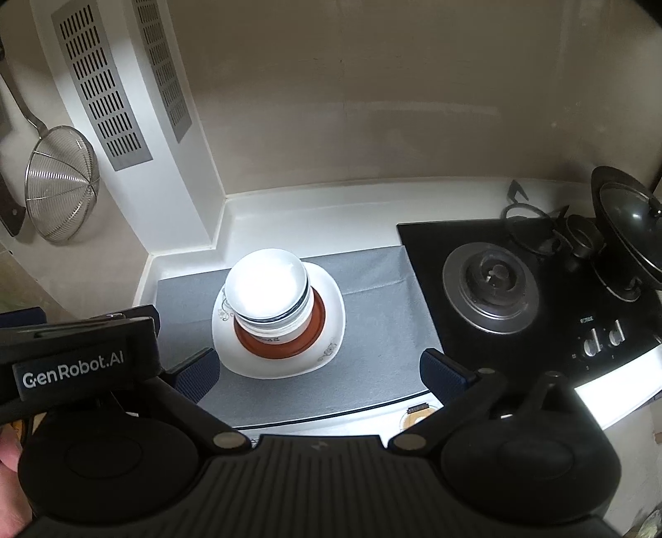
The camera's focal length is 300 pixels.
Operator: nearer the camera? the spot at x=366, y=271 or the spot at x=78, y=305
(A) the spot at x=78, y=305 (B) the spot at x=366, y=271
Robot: A
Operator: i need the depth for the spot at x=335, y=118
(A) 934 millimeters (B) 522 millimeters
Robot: B
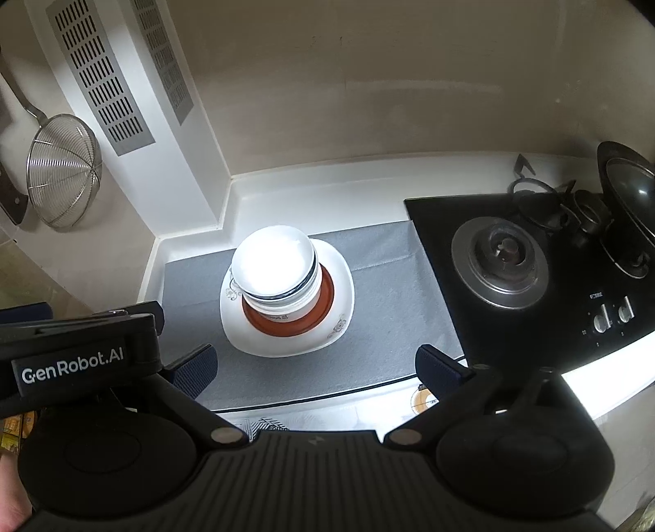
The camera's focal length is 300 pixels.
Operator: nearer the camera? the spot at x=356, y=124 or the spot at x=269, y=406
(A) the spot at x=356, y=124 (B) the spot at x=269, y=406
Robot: B
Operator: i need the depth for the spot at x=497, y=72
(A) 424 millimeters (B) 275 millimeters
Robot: A
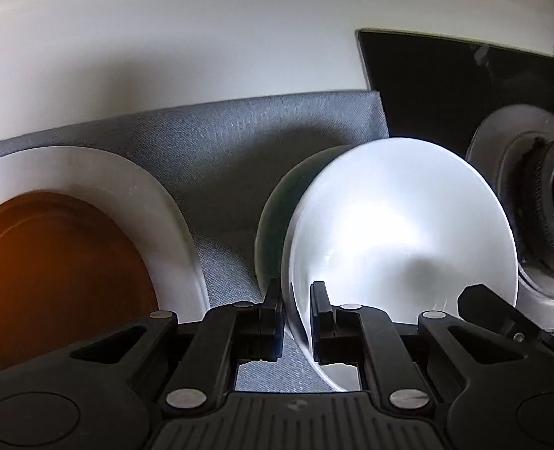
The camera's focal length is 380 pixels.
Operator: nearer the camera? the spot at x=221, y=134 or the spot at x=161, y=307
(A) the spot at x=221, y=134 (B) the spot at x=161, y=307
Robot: B
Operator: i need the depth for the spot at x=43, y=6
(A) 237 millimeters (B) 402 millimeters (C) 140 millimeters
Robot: A
